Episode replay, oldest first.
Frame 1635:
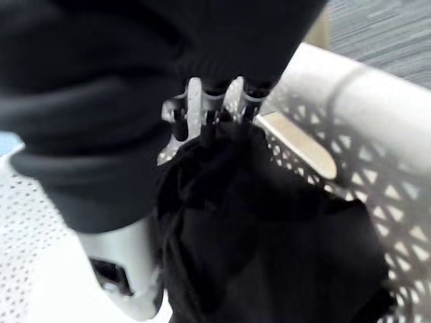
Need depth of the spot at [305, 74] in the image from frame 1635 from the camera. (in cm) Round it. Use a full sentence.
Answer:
The spot at [305, 74] in the image from frame 1635 has a depth from the camera of 12 cm.
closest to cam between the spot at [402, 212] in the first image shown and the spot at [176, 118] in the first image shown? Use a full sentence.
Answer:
When the spot at [402, 212] in the first image shown and the spot at [176, 118] in the first image shown are compared by distance to the camera, the closer is the spot at [402, 212] in the first image shown.
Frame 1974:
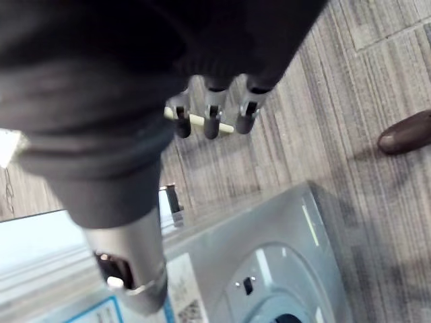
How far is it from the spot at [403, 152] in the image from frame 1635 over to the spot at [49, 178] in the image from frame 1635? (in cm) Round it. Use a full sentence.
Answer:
The spot at [403, 152] in the image from frame 1635 and the spot at [49, 178] in the image from frame 1635 are 14 cm apart.
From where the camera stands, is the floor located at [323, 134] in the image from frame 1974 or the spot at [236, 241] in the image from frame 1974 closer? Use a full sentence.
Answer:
Of the floor located at [323, 134] in the image from frame 1974 and the spot at [236, 241] in the image from frame 1974, the lower depth value goes to the spot at [236, 241] in the image from frame 1974.
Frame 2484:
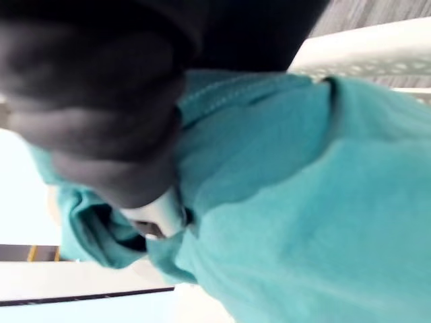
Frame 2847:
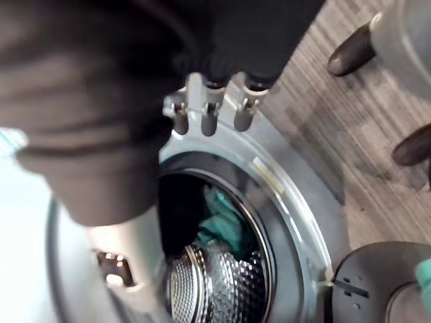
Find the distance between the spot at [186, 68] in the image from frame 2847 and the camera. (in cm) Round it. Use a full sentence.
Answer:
The distance from the camera to the spot at [186, 68] in the image from frame 2847 is 6 cm.
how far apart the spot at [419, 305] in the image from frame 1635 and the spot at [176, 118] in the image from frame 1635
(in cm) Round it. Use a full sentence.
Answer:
The spot at [419, 305] in the image from frame 1635 and the spot at [176, 118] in the image from frame 1635 sit about 19 cm from each other.
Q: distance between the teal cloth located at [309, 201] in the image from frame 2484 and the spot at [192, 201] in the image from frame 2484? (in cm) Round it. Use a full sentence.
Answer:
Between the teal cloth located at [309, 201] in the image from frame 2484 and the spot at [192, 201] in the image from frame 2484, the distance is 5 cm.
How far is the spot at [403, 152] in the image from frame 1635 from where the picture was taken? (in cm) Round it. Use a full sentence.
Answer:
The spot at [403, 152] in the image from frame 1635 is at a depth of 9 cm.
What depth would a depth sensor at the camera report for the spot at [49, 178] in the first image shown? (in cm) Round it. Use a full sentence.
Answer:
From where the picture was taken, the spot at [49, 178] in the first image shown is about 6 cm away.
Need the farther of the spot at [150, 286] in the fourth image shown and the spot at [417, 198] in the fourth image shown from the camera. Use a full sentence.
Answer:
Depth comparison of the spot at [150, 286] in the fourth image shown and the spot at [417, 198] in the fourth image shown: the farther is the spot at [417, 198] in the fourth image shown.
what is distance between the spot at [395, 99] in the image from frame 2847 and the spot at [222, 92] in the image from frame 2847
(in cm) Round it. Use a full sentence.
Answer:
Going straight from the spot at [395, 99] in the image from frame 2847 to the spot at [222, 92] in the image from frame 2847 covers 53 cm.
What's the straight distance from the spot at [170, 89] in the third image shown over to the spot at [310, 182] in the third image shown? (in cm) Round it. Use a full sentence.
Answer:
Between the spot at [170, 89] in the third image shown and the spot at [310, 182] in the third image shown, the distance is 6 cm.
